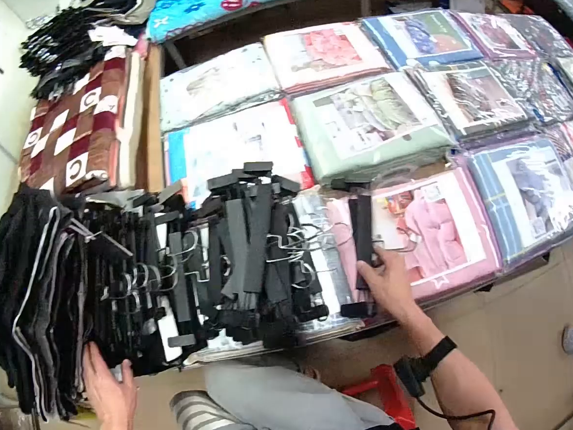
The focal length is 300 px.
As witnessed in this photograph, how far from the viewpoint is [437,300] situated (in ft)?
1.853

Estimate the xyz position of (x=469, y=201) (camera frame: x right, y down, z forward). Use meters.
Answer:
(0.437, -0.036, 0.612)

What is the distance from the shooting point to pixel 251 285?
461 millimetres

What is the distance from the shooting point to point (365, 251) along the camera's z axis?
0.579 m

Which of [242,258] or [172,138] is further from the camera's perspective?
[172,138]

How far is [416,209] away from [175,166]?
0.604 metres

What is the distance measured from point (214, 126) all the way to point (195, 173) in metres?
0.154

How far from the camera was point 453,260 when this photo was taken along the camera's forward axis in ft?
1.855

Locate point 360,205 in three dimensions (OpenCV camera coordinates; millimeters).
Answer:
(160, -22, 629)

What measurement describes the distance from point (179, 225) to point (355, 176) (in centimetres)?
40.3

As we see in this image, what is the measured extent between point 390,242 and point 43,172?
96.4cm

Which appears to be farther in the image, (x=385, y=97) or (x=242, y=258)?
(x=385, y=97)

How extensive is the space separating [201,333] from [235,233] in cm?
22.9

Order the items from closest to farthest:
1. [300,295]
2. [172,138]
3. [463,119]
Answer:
[300,295]
[463,119]
[172,138]

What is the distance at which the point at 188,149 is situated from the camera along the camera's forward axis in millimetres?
759

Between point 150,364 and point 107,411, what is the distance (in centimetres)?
22.9

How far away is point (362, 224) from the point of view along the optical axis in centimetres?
60.3

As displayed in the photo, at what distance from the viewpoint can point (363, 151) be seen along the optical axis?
684 mm

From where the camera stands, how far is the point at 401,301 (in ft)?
1.485

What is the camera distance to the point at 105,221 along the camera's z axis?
53.7 centimetres

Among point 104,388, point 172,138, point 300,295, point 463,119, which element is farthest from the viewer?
point 172,138

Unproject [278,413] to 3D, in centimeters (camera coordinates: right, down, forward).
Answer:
(0.3, 38.1, 49.2)
